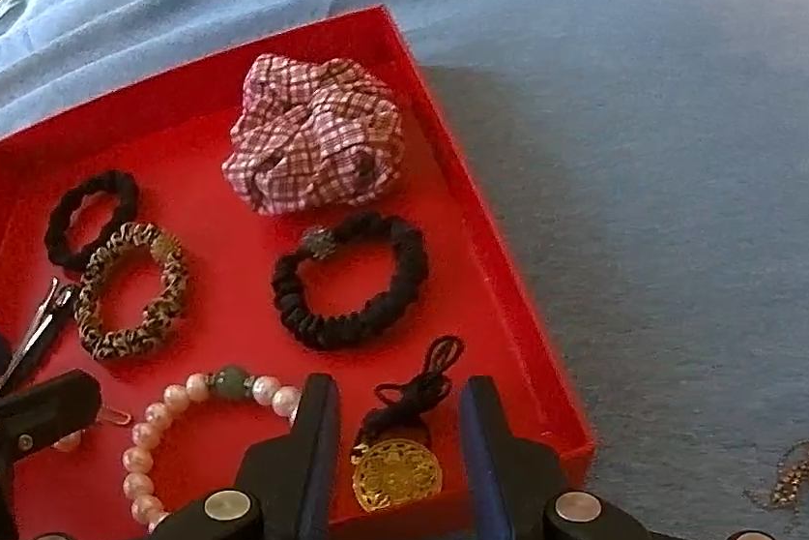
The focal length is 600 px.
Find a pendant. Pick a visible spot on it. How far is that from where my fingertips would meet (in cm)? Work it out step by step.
Where the fingertips would meet: at (400, 401), depth ~ 12.9 cm
Pendant: at (392, 472), depth ~ 15.8 cm
Ahead = object depth - fingertip depth = 15.8 - 12.9 = 2.9 cm
Right of the fingertips ~ -0.2 cm
Down from the fingertips ~ 2.9 cm
Total distance = sqrt(ahead**2 + right**2 + down**2) = sqrt(2.9**2 + (-0.2)**2 + 2.9**2) = 4.1 cm
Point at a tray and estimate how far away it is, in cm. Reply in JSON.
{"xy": [161, 127], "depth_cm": 29.9}
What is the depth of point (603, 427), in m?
0.16
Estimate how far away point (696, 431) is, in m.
0.15
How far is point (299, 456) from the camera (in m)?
0.09
